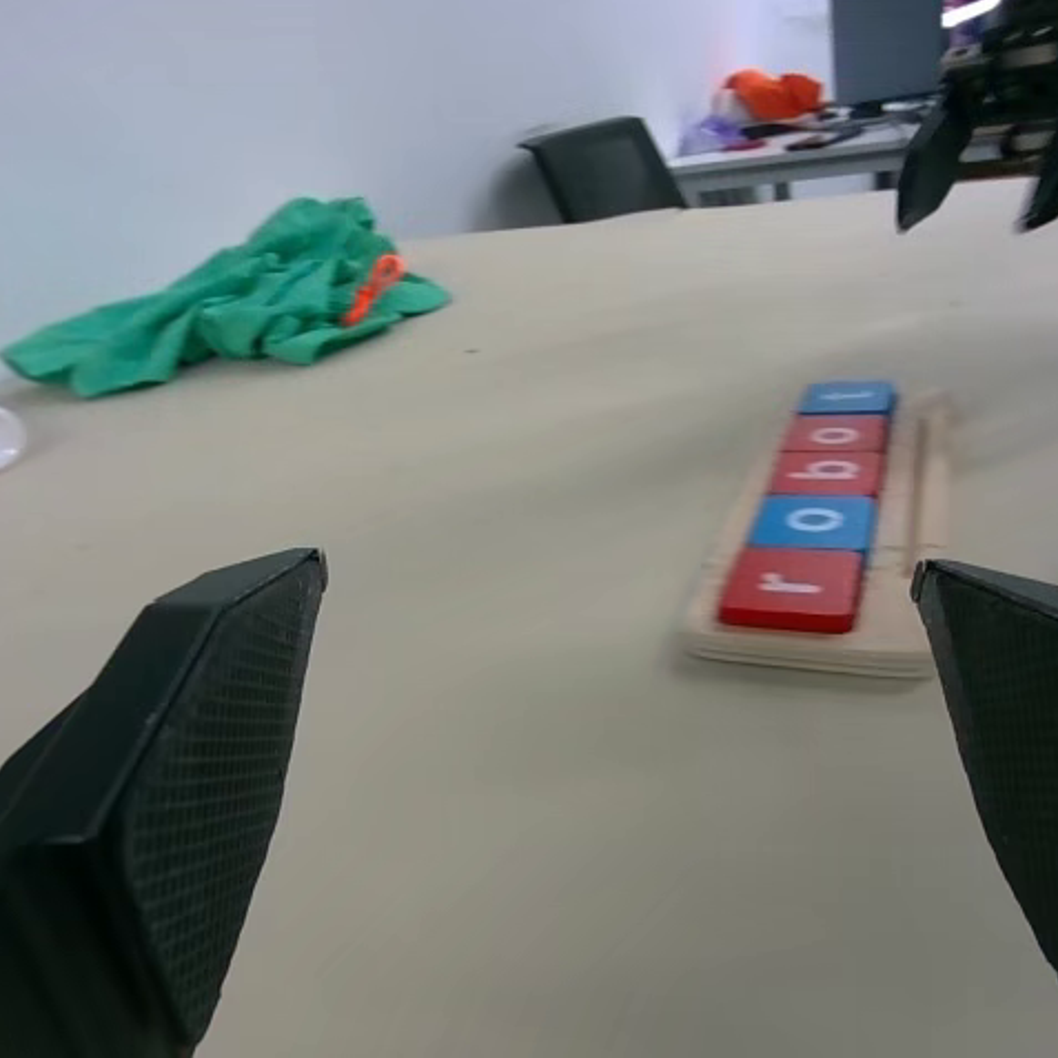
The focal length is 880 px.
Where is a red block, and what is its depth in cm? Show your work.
Location: (777, 591)
Endpoints: (727, 588), (860, 594)
Span in pixels = √((860 - 727)² + (594 - 588)²) = 133 px
Actual span ≈ 3.1 cm
Depth = focal length · actual span / span in pixels = 880 · 3.1 / 133 = 20.5 cm
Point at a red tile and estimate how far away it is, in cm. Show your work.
Location: (812, 431)
Endpoints: (786, 433), (886, 433)
Span in pixels = 886 - 786 = 100 px
Actual span ≈ 3.2 cm
Depth = focal length · actual span / span in pixels = 880 · 3.2 / 100 = 28.2 cm
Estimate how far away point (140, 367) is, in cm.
58.3
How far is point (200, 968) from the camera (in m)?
0.068
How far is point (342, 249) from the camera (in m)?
0.618
